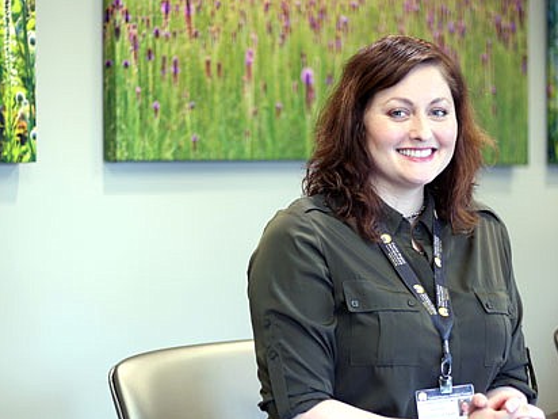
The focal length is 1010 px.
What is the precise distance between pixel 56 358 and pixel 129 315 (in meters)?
0.27

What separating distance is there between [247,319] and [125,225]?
0.60m

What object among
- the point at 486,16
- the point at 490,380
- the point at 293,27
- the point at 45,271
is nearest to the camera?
the point at 490,380

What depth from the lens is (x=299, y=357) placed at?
1.74m

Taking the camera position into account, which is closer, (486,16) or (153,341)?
(153,341)

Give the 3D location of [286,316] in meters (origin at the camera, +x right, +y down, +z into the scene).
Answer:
(0.01, 0.19, 1.77)

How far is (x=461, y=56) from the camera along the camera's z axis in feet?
13.4

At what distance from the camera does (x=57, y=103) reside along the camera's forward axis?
9.20 ft

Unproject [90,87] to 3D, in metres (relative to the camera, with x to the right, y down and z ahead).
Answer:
(-0.54, -0.35, 2.88)

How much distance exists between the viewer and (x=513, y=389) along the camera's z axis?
196cm

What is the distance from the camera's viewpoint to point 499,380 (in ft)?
6.54

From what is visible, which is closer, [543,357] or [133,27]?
[133,27]

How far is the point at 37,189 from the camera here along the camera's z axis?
2768mm

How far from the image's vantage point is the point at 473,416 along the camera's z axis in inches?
64.4

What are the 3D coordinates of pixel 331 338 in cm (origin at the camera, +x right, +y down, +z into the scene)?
(9, 23, 179)

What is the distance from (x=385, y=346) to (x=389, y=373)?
0.05 m

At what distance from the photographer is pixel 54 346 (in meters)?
2.83

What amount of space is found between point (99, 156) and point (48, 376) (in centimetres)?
64

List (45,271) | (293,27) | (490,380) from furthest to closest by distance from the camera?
(293,27) > (45,271) > (490,380)

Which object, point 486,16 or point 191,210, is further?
point 486,16

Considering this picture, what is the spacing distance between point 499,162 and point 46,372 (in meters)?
2.23

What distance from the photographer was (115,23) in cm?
286

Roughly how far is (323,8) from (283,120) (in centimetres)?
44
